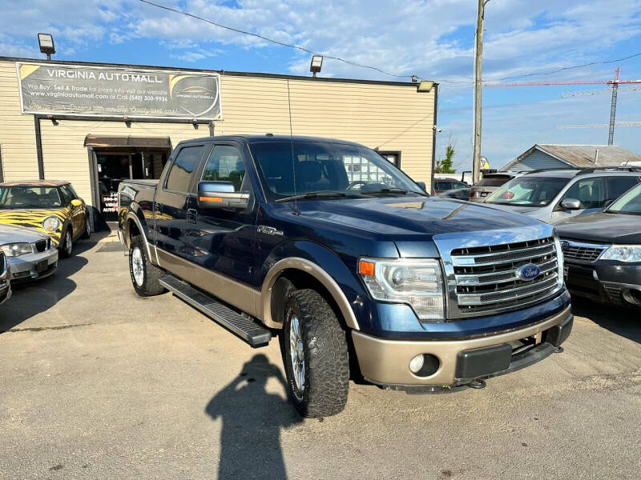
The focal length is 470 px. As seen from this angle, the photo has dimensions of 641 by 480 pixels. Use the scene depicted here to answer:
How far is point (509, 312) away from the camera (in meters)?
2.86

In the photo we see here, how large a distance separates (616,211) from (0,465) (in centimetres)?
668

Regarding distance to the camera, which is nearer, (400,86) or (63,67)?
(63,67)

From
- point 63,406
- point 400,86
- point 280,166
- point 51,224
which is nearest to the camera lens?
point 63,406

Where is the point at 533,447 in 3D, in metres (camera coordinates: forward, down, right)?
(2.84, 1.25, 1.28)

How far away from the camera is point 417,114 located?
15.9 m

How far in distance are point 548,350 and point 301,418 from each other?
5.50ft

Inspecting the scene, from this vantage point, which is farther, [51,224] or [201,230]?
[51,224]

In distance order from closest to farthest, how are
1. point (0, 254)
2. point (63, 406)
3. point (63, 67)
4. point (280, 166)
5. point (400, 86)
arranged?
1. point (63, 406)
2. point (280, 166)
3. point (0, 254)
4. point (63, 67)
5. point (400, 86)

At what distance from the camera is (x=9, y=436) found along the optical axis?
2.94m

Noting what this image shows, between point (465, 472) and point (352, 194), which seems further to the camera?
point (352, 194)

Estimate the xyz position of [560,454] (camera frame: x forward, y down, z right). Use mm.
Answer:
(2770, 1261, 1412)

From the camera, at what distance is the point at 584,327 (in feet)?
16.5

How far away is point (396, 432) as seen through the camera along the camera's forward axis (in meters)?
3.02

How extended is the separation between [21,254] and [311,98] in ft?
33.7

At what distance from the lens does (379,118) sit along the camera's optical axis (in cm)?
1555

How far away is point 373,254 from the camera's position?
8.66 ft

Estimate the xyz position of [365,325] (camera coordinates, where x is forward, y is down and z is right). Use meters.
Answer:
(2.67, 0.48, 0.26)

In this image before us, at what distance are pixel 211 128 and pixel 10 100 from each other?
5.13 m

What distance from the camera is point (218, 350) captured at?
438cm

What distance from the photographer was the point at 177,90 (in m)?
13.5

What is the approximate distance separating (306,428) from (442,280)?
133 centimetres

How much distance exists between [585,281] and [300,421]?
331 centimetres
